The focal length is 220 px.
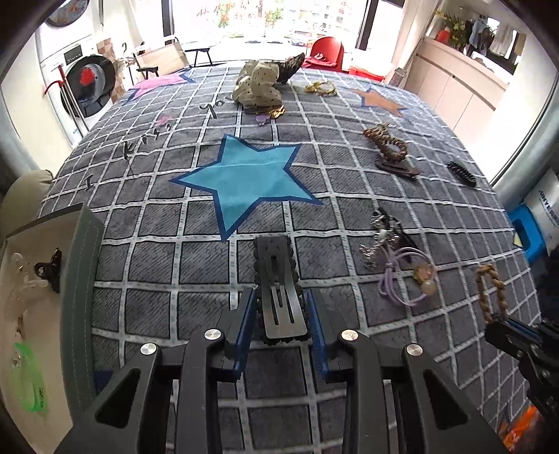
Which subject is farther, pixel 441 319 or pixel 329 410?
pixel 441 319

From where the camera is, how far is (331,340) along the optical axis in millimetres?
77

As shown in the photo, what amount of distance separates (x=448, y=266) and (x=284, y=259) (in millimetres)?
159

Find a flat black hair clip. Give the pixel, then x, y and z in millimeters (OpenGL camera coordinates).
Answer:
(278,286), at (-2, -29, -131)

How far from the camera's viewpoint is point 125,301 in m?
0.123

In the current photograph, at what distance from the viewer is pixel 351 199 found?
0.186m

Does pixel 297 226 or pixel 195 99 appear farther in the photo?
pixel 195 99

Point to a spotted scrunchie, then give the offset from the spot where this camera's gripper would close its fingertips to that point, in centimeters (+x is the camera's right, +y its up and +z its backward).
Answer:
[257,87], offset (-3.3, 23.8, -10.7)

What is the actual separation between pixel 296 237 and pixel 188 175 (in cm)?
11.9

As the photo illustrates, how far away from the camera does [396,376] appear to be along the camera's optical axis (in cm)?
6.1

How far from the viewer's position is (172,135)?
0.218 meters

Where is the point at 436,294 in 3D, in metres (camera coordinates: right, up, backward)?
(0.132, -0.048, -0.146)

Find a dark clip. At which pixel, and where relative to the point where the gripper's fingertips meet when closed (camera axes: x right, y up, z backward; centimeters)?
(398, 170), offset (13.6, 11.5, -8.5)

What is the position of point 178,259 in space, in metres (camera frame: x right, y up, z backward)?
(-0.076, -0.015, -0.145)

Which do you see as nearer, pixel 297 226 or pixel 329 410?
pixel 329 410

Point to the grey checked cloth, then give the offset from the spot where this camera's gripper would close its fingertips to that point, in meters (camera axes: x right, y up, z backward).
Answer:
[147, 251], offset (-0.104, 0.025, -0.013)

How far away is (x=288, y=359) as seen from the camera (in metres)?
0.119

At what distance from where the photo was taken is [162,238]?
0.152 meters

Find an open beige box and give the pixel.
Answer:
(31, 314)

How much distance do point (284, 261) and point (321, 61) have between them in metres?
1.779

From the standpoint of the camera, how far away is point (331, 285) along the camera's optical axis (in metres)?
0.145
